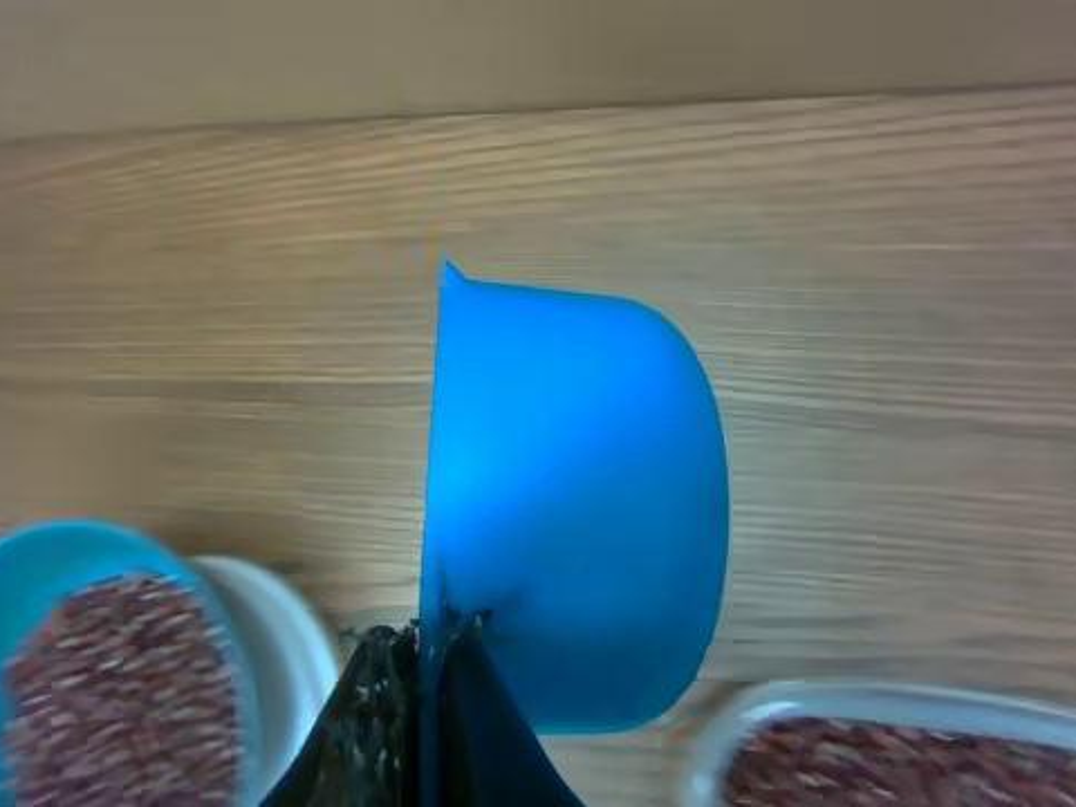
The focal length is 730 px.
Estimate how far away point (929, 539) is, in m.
0.310
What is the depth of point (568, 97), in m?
0.390
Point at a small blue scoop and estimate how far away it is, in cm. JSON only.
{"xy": [577, 489], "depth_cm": 10.2}
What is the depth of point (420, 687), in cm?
7.7
